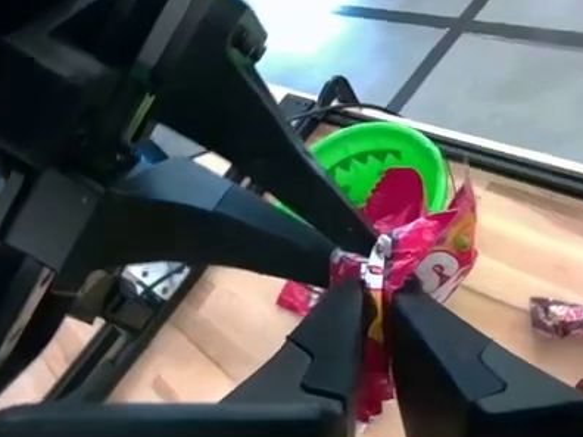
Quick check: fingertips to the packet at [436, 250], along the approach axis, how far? 1.0 cm from the fingertips.
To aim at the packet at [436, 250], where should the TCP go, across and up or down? 1.3 cm to the right and 0.9 cm up to line up with the packet at [436, 250].
